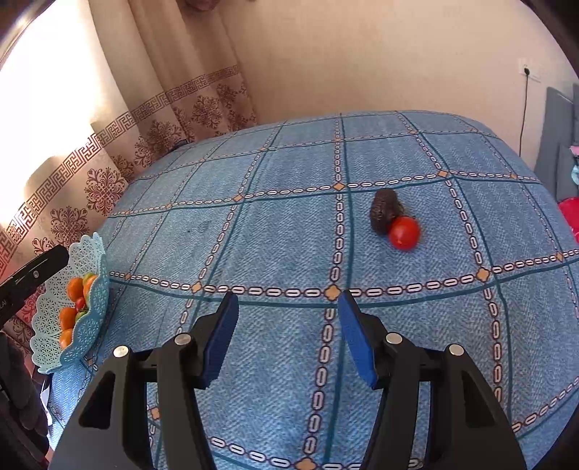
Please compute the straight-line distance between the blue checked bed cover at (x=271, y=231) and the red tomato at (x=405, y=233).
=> About 5.0 inches, straight-line.
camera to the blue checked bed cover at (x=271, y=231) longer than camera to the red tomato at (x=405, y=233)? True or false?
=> true
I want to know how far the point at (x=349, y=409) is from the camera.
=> That's 4.1 inches.
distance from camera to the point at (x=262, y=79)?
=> The camera is 34.8 inches from the point at (x=262, y=79).
